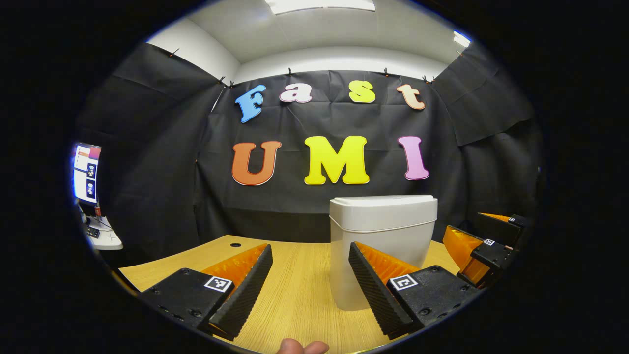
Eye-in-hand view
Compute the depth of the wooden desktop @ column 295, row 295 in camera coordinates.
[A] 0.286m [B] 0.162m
A

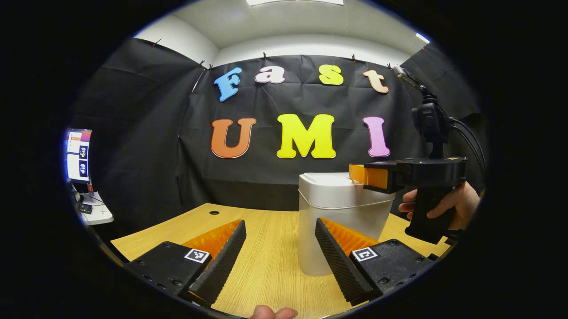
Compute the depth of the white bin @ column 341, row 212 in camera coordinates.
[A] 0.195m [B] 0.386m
A

